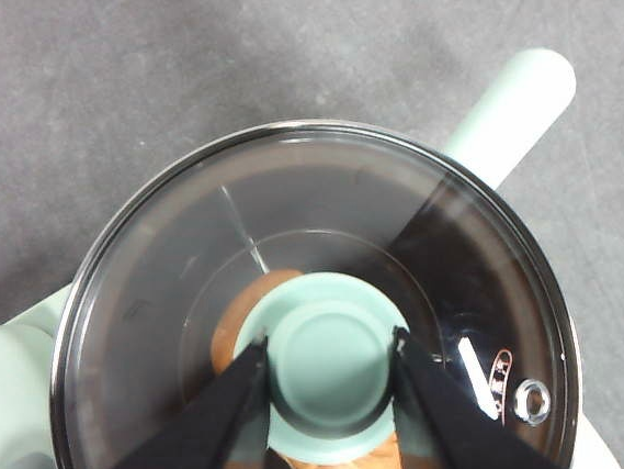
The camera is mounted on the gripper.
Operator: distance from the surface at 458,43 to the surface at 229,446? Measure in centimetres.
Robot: 33.0 cm
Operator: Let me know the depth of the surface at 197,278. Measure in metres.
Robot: 0.178 m
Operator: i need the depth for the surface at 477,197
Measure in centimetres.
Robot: 17.2 cm
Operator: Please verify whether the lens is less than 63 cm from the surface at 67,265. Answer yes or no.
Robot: yes
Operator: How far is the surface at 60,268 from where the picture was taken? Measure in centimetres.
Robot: 30.2 cm
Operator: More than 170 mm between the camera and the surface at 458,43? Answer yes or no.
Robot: yes
